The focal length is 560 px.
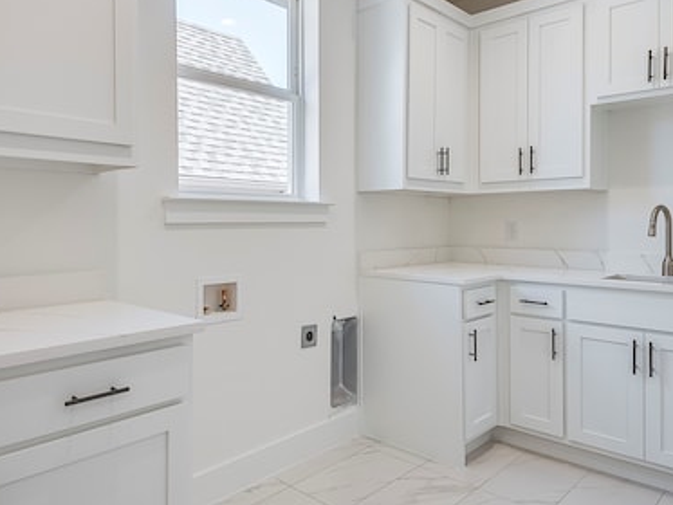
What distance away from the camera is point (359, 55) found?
9.92 ft

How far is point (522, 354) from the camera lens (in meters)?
2.97

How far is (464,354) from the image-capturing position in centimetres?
274

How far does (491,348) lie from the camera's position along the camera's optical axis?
9.77 feet

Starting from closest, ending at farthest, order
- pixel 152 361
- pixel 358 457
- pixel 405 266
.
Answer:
pixel 152 361, pixel 358 457, pixel 405 266

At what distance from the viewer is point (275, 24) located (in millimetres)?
2720

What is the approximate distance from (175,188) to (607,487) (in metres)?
2.28

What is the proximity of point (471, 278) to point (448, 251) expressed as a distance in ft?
3.46

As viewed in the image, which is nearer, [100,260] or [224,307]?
[100,260]

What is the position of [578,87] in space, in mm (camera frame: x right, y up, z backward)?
(1242, 864, -3025)

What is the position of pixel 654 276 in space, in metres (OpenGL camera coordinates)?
(1.62, -0.12, -3.08)

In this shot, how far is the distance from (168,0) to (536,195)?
7.91ft

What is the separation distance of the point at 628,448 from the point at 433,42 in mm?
2180

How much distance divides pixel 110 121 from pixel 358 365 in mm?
1948

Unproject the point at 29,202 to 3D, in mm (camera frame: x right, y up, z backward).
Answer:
(-997, 161, -1720)

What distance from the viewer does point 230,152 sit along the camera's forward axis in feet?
8.18

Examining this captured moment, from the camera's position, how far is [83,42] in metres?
1.54

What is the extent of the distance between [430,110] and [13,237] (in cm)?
219

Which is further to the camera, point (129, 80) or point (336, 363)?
point (336, 363)

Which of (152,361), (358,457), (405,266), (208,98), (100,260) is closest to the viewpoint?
(152,361)

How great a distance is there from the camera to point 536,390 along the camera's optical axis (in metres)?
2.92

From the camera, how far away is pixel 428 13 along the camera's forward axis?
3025 millimetres
